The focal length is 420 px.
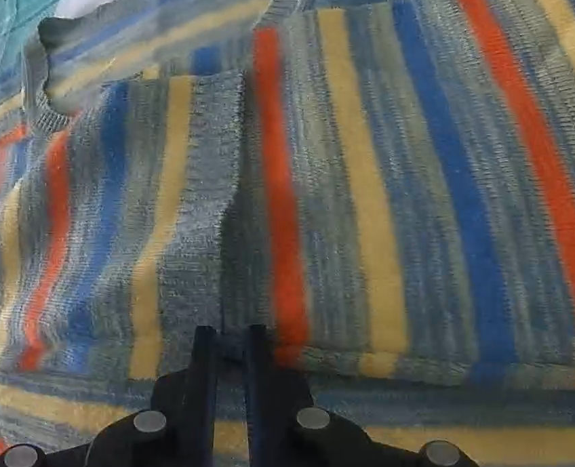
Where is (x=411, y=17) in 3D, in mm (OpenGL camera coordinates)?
(45, 73, -126)

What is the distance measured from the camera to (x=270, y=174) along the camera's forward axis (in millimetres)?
131

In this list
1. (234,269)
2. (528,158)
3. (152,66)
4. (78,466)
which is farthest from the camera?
(152,66)

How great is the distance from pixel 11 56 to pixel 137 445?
28.0 centimetres

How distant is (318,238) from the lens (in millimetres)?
120

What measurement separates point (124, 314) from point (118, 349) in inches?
0.53

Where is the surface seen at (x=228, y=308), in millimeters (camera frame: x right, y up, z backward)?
(-18, -22, -123)

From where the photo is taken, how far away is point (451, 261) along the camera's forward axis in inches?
4.16

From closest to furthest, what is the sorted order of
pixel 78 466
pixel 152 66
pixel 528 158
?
pixel 78 466 < pixel 528 158 < pixel 152 66

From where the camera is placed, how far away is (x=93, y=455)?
6.2 centimetres

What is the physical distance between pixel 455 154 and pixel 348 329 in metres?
0.058

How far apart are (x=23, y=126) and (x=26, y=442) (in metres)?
0.166

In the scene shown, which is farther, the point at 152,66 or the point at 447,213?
the point at 152,66

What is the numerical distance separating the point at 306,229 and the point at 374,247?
21 millimetres

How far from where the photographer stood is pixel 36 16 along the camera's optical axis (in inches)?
8.92

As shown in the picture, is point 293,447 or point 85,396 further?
point 85,396

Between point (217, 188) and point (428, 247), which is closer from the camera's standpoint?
point (428, 247)

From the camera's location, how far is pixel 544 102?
104 millimetres

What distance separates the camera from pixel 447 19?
0.398 ft

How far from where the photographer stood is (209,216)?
0.130 meters

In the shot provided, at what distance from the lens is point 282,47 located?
14.2 centimetres

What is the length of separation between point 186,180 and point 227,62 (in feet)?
0.164

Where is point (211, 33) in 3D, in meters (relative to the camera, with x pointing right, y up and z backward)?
(-0.029, 0.083, -0.157)
